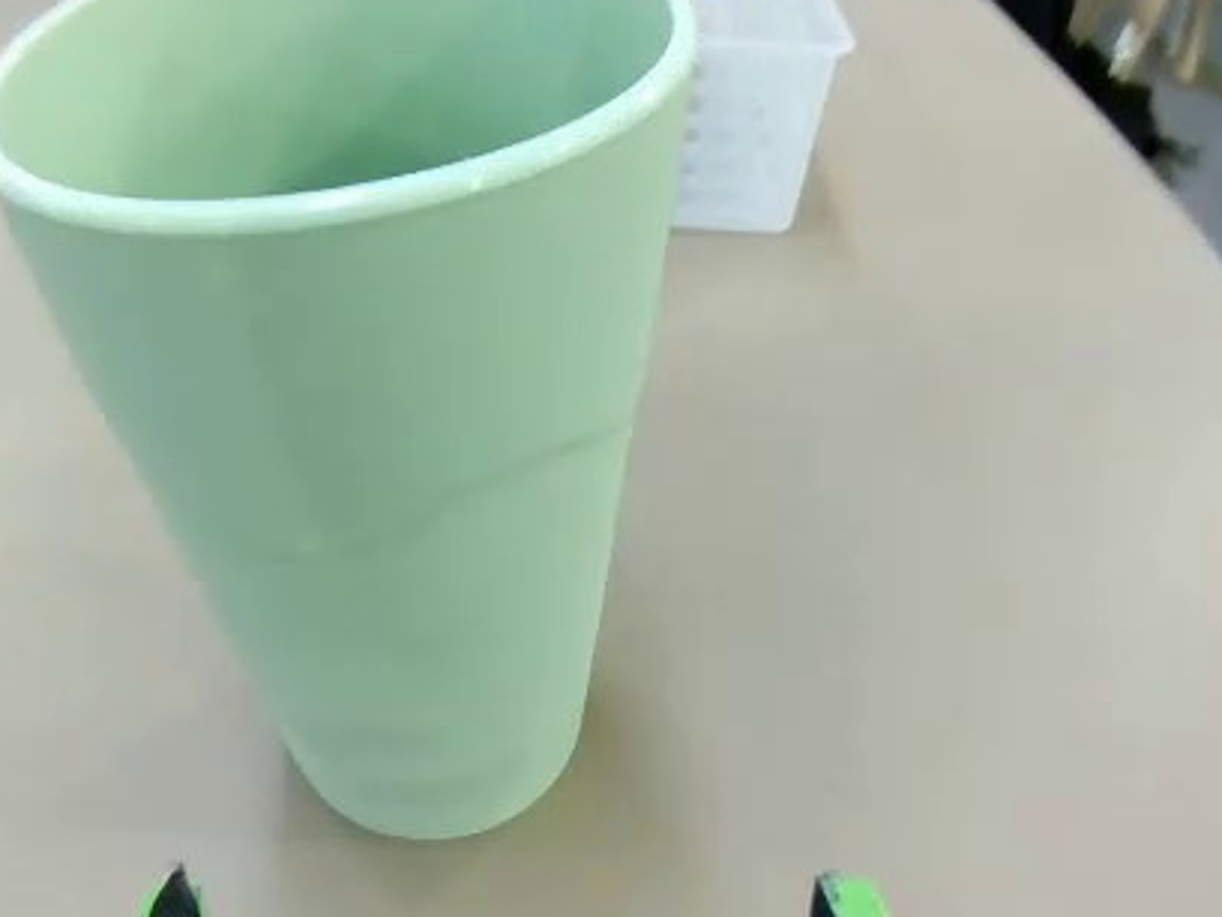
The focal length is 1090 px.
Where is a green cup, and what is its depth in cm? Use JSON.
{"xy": [384, 367], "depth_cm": 10.7}
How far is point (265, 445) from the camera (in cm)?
11.6
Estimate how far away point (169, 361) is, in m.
0.107
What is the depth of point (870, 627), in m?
0.249
